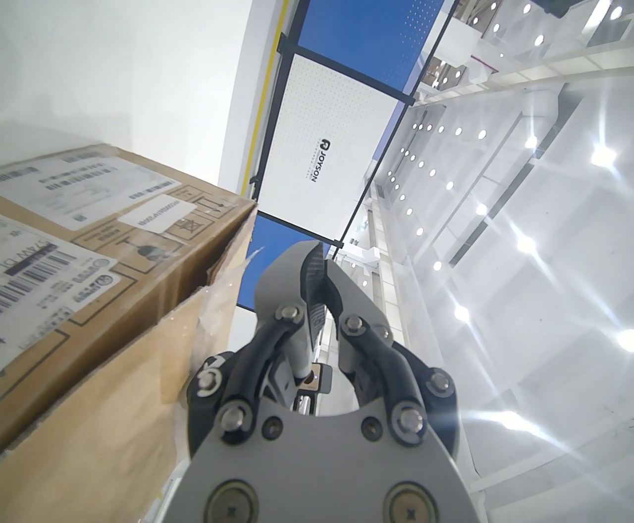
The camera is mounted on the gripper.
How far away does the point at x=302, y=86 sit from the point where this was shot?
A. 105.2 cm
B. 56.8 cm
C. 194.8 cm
C.
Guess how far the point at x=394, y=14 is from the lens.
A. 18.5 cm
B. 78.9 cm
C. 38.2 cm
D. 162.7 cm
D.
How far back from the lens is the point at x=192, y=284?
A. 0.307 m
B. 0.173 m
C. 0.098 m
B.
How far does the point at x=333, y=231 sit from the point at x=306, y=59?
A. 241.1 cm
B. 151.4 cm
B.
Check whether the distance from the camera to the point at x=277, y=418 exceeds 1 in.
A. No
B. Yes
B.
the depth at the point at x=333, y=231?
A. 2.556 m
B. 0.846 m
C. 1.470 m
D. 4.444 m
A.
